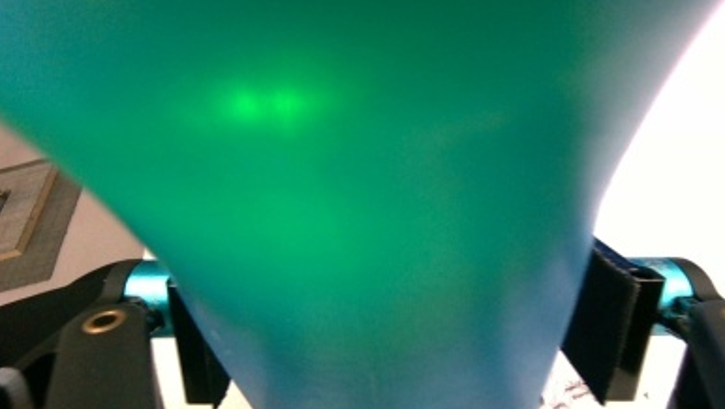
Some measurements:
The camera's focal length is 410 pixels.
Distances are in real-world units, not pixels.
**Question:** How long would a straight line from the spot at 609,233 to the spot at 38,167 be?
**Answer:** 169.7 centimeters.

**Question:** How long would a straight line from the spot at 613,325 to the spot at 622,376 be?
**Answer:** 1.0 centimeters.

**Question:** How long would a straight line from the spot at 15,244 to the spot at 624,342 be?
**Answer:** 146.0 centimeters.

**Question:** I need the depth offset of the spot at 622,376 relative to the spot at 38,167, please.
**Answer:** -127.7 centimeters.

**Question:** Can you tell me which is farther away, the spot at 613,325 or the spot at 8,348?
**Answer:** The spot at 8,348.

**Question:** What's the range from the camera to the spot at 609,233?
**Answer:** 18.8 centimeters.

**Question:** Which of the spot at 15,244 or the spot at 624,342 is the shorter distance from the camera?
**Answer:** The spot at 624,342.

